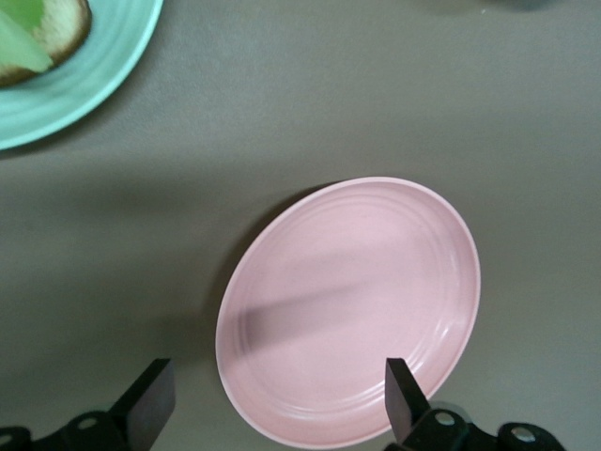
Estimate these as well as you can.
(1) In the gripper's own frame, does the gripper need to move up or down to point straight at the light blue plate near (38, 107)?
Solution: up
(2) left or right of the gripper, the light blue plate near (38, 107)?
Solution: left
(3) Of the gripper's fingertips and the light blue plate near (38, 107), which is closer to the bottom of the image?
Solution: the gripper's fingertips
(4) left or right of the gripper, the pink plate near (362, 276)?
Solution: right
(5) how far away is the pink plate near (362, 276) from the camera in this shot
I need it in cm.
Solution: roughly 26.2 cm
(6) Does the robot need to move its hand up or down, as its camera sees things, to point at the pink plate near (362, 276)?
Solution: up
